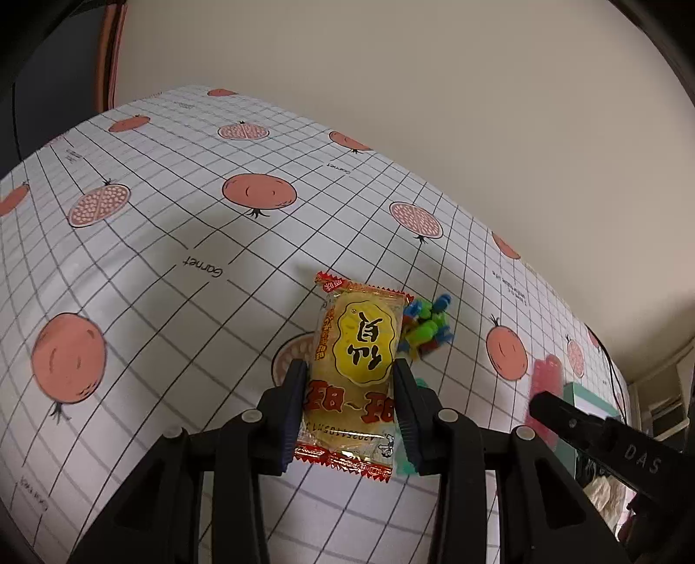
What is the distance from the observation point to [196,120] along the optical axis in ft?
0.905

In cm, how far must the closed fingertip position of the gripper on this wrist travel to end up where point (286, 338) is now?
5.1

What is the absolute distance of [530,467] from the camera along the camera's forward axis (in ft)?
0.160

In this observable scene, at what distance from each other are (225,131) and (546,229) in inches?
20.10

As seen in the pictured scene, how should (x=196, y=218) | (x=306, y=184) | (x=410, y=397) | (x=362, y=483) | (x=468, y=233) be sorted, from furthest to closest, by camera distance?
(x=468, y=233), (x=306, y=184), (x=196, y=218), (x=362, y=483), (x=410, y=397)

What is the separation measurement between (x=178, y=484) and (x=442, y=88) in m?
0.492

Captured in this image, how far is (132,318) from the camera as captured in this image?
0.127 metres

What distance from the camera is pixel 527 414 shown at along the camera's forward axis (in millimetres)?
201

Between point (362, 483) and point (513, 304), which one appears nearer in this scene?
point (362, 483)

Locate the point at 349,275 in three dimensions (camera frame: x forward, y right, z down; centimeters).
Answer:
(21.1, 0.3, -1.8)

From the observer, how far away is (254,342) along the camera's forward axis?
0.154m

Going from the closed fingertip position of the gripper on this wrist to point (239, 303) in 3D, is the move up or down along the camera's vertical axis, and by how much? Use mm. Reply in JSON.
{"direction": "up", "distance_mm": 32}

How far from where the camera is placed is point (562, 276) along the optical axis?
1.195ft

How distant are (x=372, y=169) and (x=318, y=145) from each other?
8.4 cm

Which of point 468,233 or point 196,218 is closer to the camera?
point 196,218

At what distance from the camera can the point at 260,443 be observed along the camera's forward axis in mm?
70

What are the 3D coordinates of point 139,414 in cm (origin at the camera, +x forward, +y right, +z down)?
(10.2, -11.3, 6.3)

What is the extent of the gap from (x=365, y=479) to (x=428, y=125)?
0.451 metres

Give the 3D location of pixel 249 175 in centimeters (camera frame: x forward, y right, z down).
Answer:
(24.1, -9.9, -12.7)

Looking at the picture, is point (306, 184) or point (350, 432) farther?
point (306, 184)

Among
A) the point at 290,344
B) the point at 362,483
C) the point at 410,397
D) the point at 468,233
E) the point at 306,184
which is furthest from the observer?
the point at 468,233

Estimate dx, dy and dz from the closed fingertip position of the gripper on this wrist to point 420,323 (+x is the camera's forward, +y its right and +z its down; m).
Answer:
(0.038, 0.048, -0.019)

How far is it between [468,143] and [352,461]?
43.2 cm

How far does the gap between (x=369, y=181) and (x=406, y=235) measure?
95 millimetres

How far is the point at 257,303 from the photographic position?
0.554 feet

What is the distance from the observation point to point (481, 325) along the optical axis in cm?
24.2

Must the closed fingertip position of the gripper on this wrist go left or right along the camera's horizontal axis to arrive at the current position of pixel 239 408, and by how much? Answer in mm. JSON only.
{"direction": "left", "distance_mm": 58}
